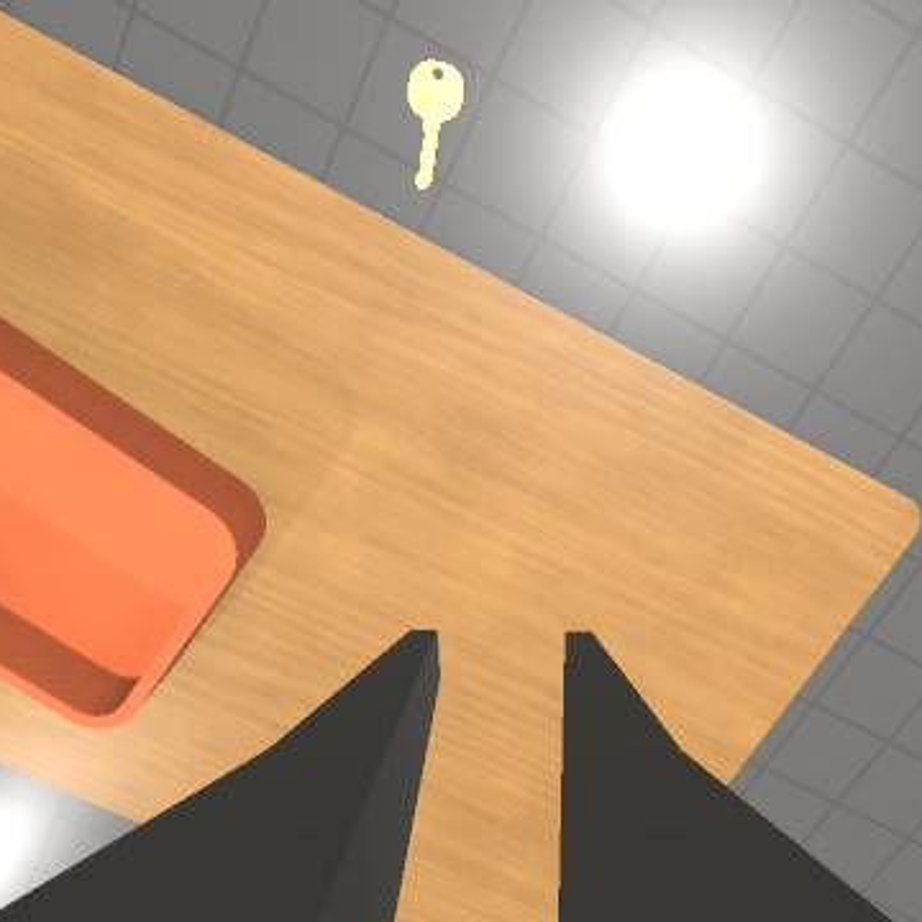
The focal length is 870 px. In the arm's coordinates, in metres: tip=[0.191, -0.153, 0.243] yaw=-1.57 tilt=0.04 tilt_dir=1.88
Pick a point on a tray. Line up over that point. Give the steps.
Tray: pixel (11, 508)
Spot straight below the gripper: (570, 323)
Error right in the image ≈ -0.247 m
Error up in the image ≈ -0.084 m
Image right, in the arm's axes = (cos(yaw), sin(yaw)) = (cos(-1.57), sin(-1.57)) = (0.001, -1.000)
Image up, in the arm's axes = (-sin(yaw), cos(yaw)) = (1.000, 0.001)
Move = error right × image right + error up × image up = -0.247 × (0.001, -1.000) + (-0.084) × (1.000, 0.001) = (-0.084, 0.247) m
Target = tip + move = (0.191, -0.153) + (-0.084, 0.247) = (0.107, 0.094) m
Distance to move = √((-0.084)² + 0.247²) = 0.261 m
Already lined up (within 0.02 m)? 0.261 ≥ 0.02, so no
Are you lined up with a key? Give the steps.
Key: pixel (434, 108)
Spot straight below the gripper: (570, 323)
Error right in the image ≈ -0.051 m
Error up in the image ≈ 0.079 m
Image right, in the arm's axes = (cos(yaw), sin(yaw)) = (cos(-1.57), sin(-1.57)) = (0.001, -1.000)
Image up, in the arm's axes = (-sin(yaw), cos(yaw)) = (1.000, 0.001)
Move = error right × image right + error up × image up = -0.051 × (0.001, -1.000) + 0.079 × (1.000, 0.001) = (0.079, 0.051) m
Target = tip + move = (0.191, -0.153) + (0.079, 0.051) = (0.270, -0.102) m
Distance to move = √(0.079² + 0.051²) = 0.094 m
Lined up (within 0.02 m)? 0.094 ≥ 0.02, so no
